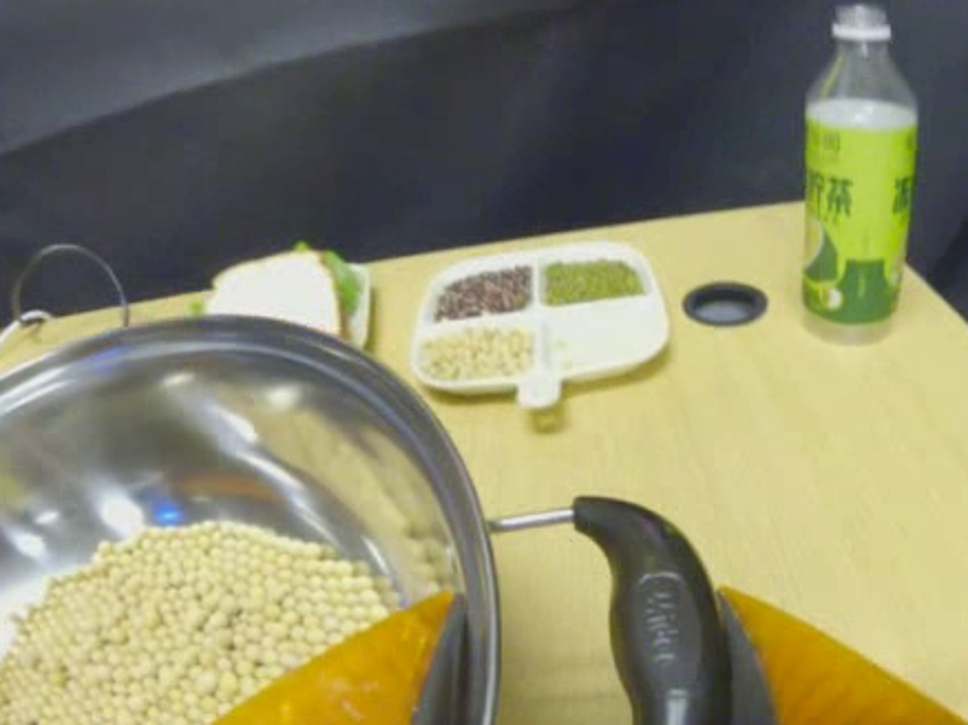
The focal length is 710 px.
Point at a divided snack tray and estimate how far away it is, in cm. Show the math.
Location: (586, 339)
Endpoints: (411, 343), (665, 311)
Size in pixels = √((665 - 411)² + (343 - 311)²) = 256 px
Real size ≈ 16.7 cm
Depth = focal length × real size / size in pixels = 710 × 16.7 / 256 = 46.3 cm
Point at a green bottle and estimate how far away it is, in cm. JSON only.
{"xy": [863, 102], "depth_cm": 33.6}
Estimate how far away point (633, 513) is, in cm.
15.1
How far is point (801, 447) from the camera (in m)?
0.35
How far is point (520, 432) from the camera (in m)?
0.39
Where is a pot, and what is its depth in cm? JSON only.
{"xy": [213, 416], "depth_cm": 23.3}
